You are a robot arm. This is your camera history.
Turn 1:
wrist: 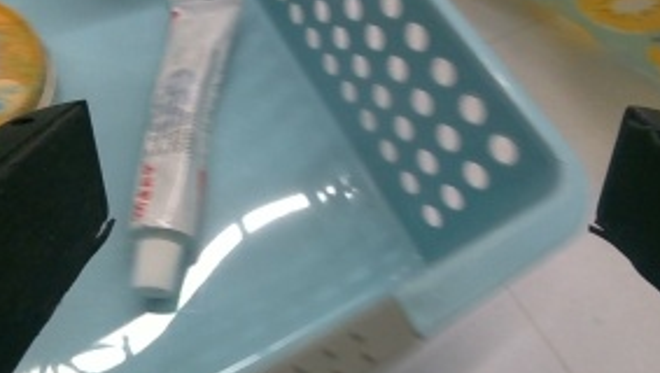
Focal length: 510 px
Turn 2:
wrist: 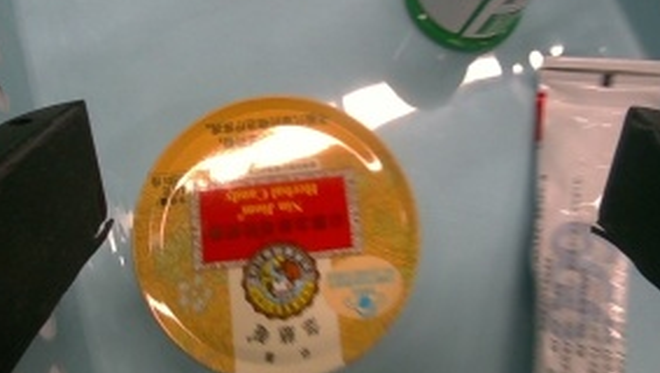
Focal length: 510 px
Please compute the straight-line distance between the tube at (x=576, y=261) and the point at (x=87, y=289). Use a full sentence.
Taking depth into account, the tube at (x=576, y=261) and the point at (x=87, y=289) are 0.132 m apart.
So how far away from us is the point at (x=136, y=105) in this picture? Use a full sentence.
The point at (x=136, y=105) lies at roughly 0.151 m from the camera.
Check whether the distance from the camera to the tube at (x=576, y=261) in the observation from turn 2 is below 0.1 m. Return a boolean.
False
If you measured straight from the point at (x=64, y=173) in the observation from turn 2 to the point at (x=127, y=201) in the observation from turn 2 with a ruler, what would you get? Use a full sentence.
The Euclidean distance from the point at (x=64, y=173) in the observation from turn 2 to the point at (x=127, y=201) in the observation from turn 2 measures 0.075 m.
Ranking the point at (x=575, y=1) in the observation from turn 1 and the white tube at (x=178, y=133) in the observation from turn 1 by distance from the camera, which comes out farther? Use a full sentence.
Checking the point at (x=575, y=1) in the observation from turn 1 against the white tube at (x=178, y=133) in the observation from turn 1, the farther from the camera turns out to be the point at (x=575, y=1) in the observation from turn 1.
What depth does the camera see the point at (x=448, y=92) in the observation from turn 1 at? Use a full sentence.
The point at (x=448, y=92) in the observation from turn 1 appears at a camera distance of 0.155 m.
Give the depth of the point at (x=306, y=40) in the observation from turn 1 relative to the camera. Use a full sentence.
From the look of it, the point at (x=306, y=40) in the observation from turn 1 is 0.215 m from the camera.
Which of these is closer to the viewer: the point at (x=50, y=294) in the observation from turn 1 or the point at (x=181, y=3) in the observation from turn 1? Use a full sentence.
Of the point at (x=50, y=294) in the observation from turn 1 and the point at (x=181, y=3) in the observation from turn 1, the camera is closer to the point at (x=50, y=294) in the observation from turn 1.
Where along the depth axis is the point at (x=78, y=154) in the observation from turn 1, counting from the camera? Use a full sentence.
The distance between the lens and the point at (x=78, y=154) in the observation from turn 1 is 0.074 m.
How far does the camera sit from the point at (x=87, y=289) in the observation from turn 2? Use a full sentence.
The depth of the point at (x=87, y=289) in the observation from turn 2 is 0.139 m.
